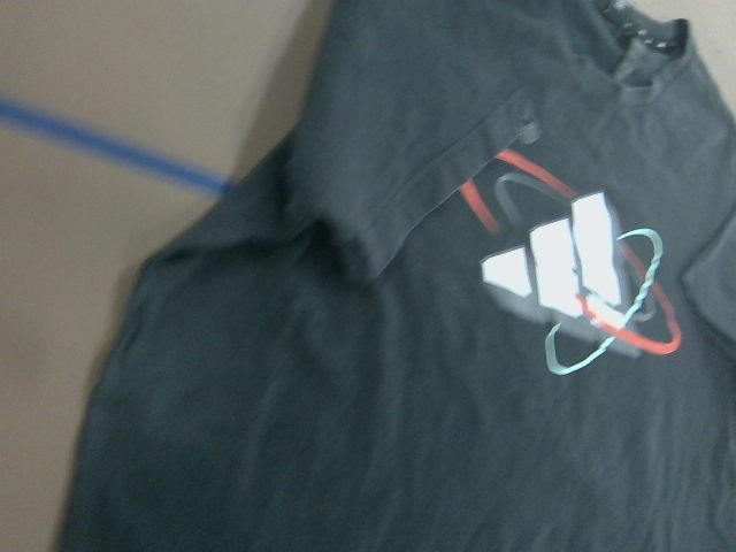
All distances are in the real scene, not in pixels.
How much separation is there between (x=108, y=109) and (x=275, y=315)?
4.52 inches

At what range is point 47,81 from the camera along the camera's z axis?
8.41 inches

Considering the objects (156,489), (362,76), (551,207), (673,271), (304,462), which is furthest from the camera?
(673,271)

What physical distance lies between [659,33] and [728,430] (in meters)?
0.35

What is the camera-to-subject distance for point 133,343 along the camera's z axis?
0.23 metres

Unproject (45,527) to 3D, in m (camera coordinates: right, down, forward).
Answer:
(-0.123, 0.095, 0.203)

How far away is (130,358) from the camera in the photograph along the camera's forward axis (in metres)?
0.22

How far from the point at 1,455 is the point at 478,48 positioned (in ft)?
1.07

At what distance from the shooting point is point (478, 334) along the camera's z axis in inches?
12.82

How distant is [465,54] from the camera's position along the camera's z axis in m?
0.33

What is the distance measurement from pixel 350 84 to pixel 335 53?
0.02m

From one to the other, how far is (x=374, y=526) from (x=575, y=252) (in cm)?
23.1

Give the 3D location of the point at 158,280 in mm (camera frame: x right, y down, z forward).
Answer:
(-91, 0, 231)

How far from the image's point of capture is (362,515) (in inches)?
10.76

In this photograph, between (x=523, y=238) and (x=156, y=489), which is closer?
(x=156, y=489)

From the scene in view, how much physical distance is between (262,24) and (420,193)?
120 mm

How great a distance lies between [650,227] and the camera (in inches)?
16.95

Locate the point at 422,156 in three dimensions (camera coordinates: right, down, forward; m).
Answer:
(0.031, -0.070, 0.307)

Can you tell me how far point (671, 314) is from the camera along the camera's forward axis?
437 millimetres

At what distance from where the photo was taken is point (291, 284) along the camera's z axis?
0.862ft

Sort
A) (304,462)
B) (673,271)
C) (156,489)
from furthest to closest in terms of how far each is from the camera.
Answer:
(673,271)
(304,462)
(156,489)

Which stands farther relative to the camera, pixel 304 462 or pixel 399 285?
pixel 399 285

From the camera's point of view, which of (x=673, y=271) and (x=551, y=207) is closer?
(x=551, y=207)
